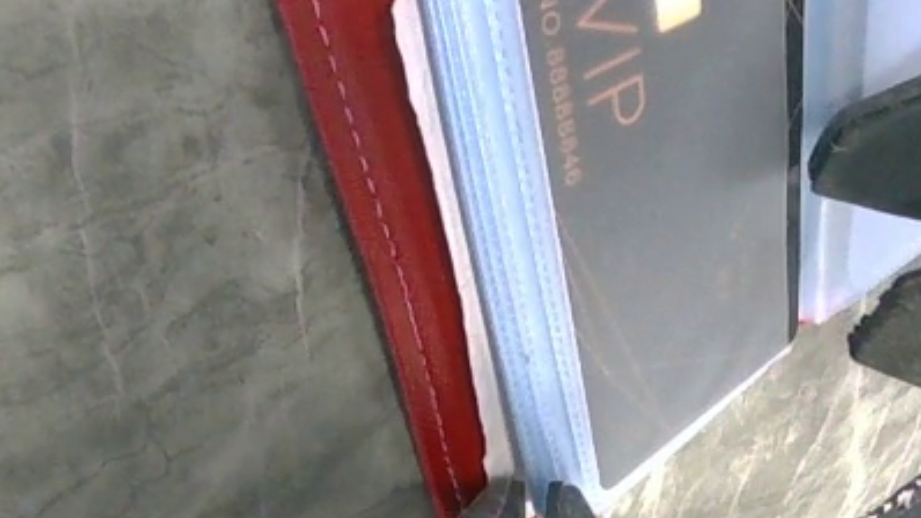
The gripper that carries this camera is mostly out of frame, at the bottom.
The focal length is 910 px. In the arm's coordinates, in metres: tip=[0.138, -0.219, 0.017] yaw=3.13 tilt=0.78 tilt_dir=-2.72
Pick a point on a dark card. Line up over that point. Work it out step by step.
Dark card: pixel (660, 10)
Spot straight below the gripper: (528, 470)
Offset right in the image: about 0.013 m
Offset up in the image: about 0.075 m
Image right, in the arm's axes = (cos(yaw), sin(yaw)) = (cos(3.13), sin(3.13)) = (-1.000, 0.012)
Image up, in the arm's axes = (-sin(yaw), cos(yaw)) = (-0.012, -1.000)
Move = offset right * image right + offset up * image up = 0.013 * (-1.000, 0.012) + 0.075 * (-0.012, -1.000) = (-0.014, -0.075) m
Goal = tip + move = (0.138, -0.219) + (-0.014, -0.075) = (0.124, -0.294) m
Distance to move = sqrt((-0.014)^2 + (-0.075)^2) = 0.076 m
Already lined up (within 0.02 m)? 0.076 >= 0.02, so no
